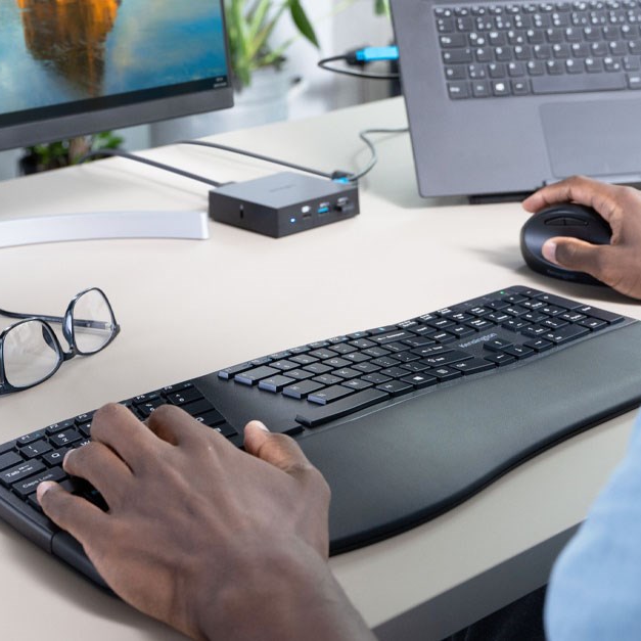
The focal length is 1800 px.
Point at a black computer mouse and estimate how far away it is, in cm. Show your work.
Pixel: (559, 227)
Edges: (521, 252), (605, 221)
Size in pixels = sqrt((605 - 521)^2 + (252 - 221)^2) = 90 px
Physical size ≈ 7.0 cm
Depth = focal length * physical size / size in pixels = 1800 * 7.0 / 90 = 140.0 cm
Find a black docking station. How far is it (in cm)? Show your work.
Pixel: (283, 202)
Edges: (209, 207), (357, 200)
Size in pixels = sqrt((357 - 209)^2 + (207 - 200)^2) = 148 px
Physical size ≈ 12.8 cm
Depth = focal length * physical size / size in pixels = 1800 * 12.8 / 148 = 155.7 cm
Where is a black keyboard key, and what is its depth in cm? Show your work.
Pixel: (578, 83)
Edges: (533, 85), (625, 81)
Size in pixels = sqrt((625 - 533)^2 + (85 - 81)^2) = 92 px
Physical size ≈ 8.5 cm
Depth = focal length * physical size / size in pixels = 1800 * 8.5 / 92 = 166.3 cm
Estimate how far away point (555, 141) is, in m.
1.618
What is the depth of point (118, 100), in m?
1.512
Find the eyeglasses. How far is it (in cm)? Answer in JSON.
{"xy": [31, 342], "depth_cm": 126.7}
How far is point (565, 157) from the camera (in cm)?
160.8
